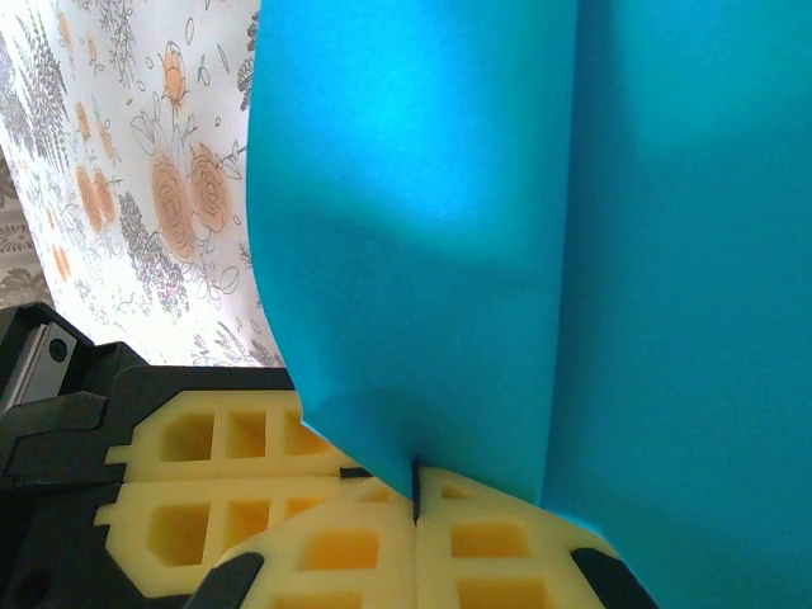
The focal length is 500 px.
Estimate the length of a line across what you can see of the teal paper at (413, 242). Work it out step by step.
Physical size ≈ 5.2 cm
Endpoints: (250, 234), (561, 251)
Size in the image = √((561 - 250)² + (251 - 234)²) = 311 px
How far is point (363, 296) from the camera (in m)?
0.083
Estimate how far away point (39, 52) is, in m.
0.290
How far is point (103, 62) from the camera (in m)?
0.212
